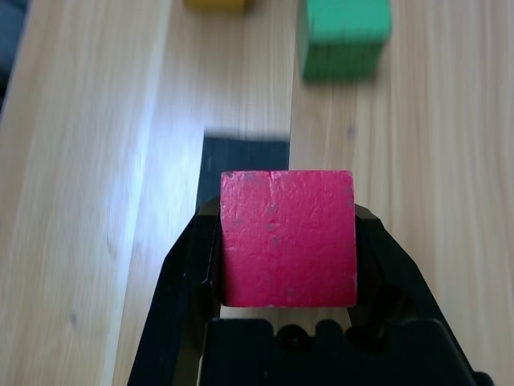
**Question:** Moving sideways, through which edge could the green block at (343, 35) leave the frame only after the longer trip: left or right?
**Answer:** Left

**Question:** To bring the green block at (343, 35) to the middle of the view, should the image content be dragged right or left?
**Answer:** Left

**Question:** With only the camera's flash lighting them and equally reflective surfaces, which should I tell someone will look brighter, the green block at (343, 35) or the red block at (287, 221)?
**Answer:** The red block

